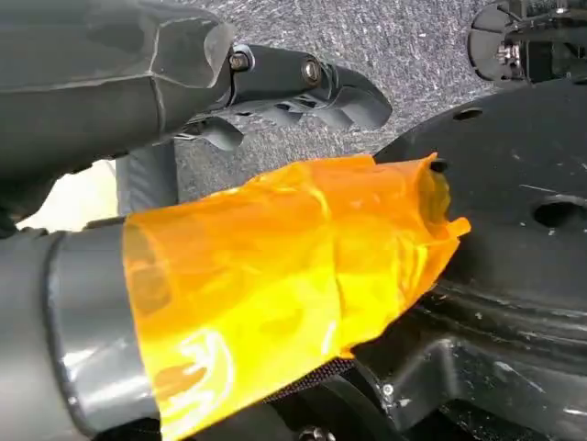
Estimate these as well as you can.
What's the range from the camera to point 471,175 (mm)? Digits only. -> 105
What's the range from the camera to point 492,392 (mm)? Digits only. -> 76
What's the range from the camera to point 575,220 (mm)? Digits only. -> 79
What's the range from the camera to point 558,123 (mm)? Digits only. -> 111
What's the range from the camera to point 458,413 (mm)? Digits only. -> 98
